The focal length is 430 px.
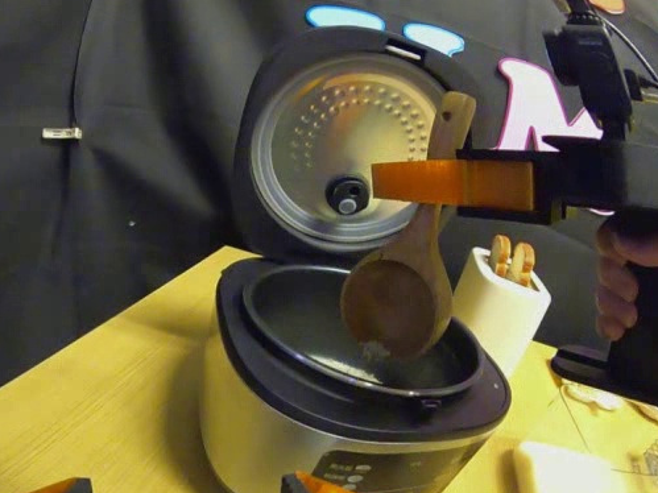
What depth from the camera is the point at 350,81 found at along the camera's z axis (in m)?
0.339

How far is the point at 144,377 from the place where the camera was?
391 millimetres

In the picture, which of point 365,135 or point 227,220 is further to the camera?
point 227,220

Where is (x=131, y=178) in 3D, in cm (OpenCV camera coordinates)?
(-42.6, -18.2, 85.1)

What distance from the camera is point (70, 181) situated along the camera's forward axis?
0.809m

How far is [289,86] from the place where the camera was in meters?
0.325

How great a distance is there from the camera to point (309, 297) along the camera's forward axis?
405 mm

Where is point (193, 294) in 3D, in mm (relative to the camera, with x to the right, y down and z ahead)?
(-210, 84, 625)

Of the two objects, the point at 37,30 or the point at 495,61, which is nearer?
the point at 37,30

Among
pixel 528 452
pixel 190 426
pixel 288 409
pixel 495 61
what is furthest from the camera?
pixel 495 61

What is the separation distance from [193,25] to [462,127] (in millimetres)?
769

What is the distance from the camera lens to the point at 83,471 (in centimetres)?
24.2

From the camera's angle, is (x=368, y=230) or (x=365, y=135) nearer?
(x=365, y=135)

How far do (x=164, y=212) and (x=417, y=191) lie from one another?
732mm

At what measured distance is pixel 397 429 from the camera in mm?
211

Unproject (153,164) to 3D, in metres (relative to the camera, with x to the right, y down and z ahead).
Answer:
(-0.370, -0.214, 0.851)

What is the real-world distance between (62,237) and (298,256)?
0.699m

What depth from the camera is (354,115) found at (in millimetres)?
364

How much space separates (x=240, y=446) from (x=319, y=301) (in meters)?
0.200

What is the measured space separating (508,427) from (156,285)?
0.817 meters

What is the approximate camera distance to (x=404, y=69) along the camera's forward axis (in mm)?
333

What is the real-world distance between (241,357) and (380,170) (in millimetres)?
182

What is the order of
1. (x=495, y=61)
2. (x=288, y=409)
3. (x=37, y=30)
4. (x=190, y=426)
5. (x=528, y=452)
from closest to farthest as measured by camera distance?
1. (x=288, y=409)
2. (x=190, y=426)
3. (x=528, y=452)
4. (x=37, y=30)
5. (x=495, y=61)
